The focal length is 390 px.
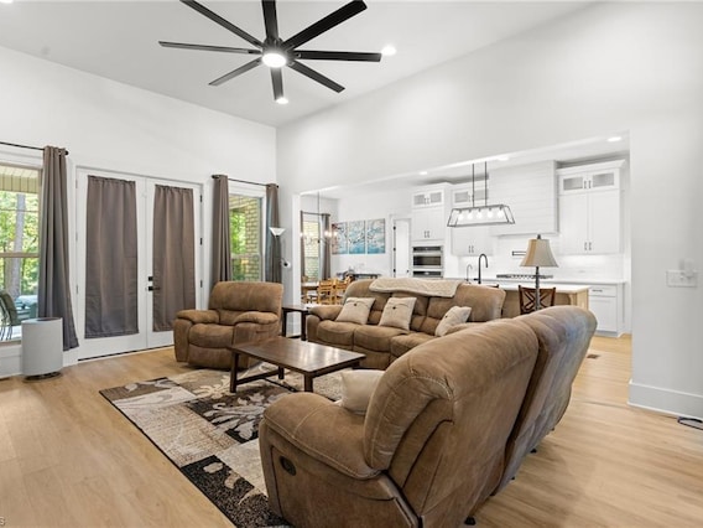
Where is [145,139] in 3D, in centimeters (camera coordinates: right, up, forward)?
(-289, 174, 543)

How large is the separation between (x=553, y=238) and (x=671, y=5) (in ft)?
14.5

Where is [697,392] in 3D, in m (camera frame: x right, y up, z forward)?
(2.78, -1.03, 3.16)

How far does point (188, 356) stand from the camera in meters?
4.53

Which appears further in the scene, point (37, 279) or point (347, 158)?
point (347, 158)

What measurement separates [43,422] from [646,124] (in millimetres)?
5559

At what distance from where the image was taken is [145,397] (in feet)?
11.8

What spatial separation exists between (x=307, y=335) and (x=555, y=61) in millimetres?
4095

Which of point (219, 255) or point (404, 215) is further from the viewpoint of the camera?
point (404, 215)

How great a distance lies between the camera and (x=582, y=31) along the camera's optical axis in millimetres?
3721

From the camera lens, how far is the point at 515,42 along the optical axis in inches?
164

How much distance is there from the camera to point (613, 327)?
20.7 ft

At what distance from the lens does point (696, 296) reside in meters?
3.17

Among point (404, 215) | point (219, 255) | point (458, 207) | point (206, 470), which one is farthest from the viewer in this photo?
point (404, 215)

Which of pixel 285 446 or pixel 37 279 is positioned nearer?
pixel 285 446

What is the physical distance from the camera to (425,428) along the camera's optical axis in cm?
134

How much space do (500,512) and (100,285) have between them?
5.13 meters

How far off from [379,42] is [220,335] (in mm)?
3687

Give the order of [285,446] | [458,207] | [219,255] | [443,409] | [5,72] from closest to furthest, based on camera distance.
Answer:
1. [443,409]
2. [285,446]
3. [5,72]
4. [219,255]
5. [458,207]

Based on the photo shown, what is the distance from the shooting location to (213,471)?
92.5 inches

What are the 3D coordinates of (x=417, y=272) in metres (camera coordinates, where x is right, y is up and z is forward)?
(1.43, -0.17, 8.47)

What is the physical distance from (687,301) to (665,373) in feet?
2.06

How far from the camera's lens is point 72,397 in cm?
363
